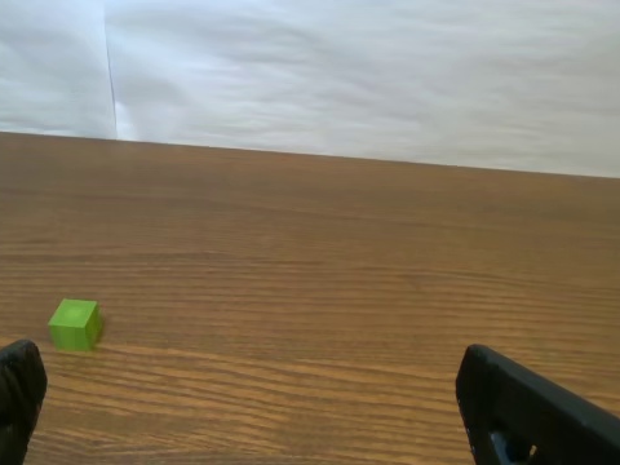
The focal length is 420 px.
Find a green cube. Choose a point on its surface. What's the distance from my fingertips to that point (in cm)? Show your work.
Where the fingertips would meet: pixel (250, 366), depth ≈ 9.9 cm
Green cube: pixel (76, 318), depth ≈ 30.6 cm
Forward = object depth - fingertip depth = 30.6 - 9.9 = 20.7 cm
Right of the fingertips ≈ -12.5 cm
Down from the fingertips ≈ 2.9 cm
Distance = sqrt(forward^2 + right^2 + down^2) = sqrt(20.7^2 + (-12.5)^2 + 2.9^2) = 24.4 cm
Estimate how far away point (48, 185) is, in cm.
51.3
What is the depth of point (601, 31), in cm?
51.5
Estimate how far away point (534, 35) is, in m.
0.522
